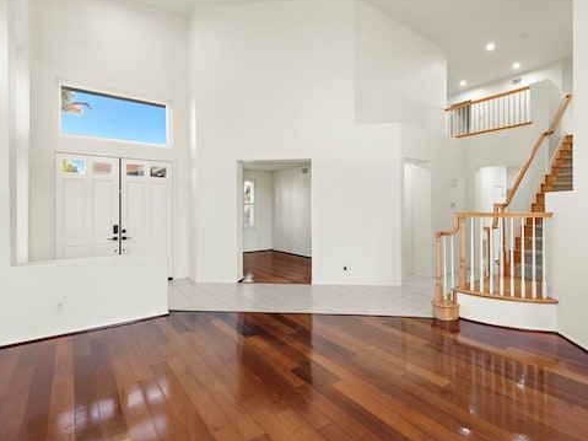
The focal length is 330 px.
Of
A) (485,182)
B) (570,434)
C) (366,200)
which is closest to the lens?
(570,434)

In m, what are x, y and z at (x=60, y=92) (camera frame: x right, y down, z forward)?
(-3.58, -1.98, 5.47)

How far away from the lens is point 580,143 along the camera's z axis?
2992mm

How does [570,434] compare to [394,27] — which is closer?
[570,434]

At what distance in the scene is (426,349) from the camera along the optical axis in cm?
301

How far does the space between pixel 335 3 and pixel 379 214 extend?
12.3ft

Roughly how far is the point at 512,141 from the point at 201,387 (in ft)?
23.2

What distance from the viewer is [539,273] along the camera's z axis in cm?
423

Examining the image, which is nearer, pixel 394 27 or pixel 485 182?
pixel 394 27

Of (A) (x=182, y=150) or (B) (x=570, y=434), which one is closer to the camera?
(B) (x=570, y=434)

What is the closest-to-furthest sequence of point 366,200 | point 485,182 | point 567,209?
1. point 567,209
2. point 366,200
3. point 485,182

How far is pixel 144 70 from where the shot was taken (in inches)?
239

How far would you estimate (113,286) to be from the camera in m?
4.01

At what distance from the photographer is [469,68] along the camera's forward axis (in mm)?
8419

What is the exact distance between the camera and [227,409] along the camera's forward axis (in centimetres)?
225

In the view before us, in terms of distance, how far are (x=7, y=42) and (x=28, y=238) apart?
2.77 metres

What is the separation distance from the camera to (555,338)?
314cm

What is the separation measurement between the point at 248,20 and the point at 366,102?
2533mm

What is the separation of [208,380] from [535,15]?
8133 mm

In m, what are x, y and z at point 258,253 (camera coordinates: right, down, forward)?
(-0.94, 0.92, 9.40)

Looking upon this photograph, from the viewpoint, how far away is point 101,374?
112 inches

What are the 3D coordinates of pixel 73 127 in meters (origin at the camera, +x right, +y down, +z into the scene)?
(-3.46, -1.48, 5.58)

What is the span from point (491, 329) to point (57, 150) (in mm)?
6433
